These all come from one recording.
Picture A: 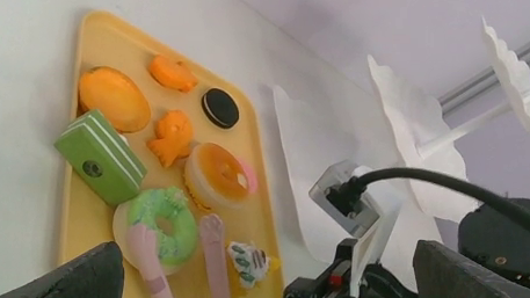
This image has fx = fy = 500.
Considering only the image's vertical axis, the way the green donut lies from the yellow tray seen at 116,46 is down.
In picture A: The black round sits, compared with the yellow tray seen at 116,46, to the right in the photo.
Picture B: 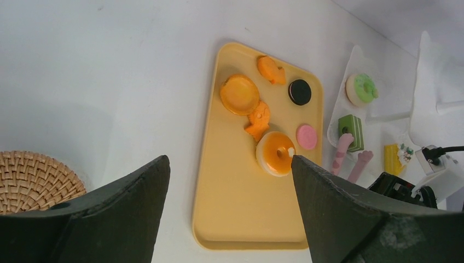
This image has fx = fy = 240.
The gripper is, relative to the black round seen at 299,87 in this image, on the left.
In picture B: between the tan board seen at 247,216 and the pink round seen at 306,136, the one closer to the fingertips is the tan board.
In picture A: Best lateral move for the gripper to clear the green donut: right.
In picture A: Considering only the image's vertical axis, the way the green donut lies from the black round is down.
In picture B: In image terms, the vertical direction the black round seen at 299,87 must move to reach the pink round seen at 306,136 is down.
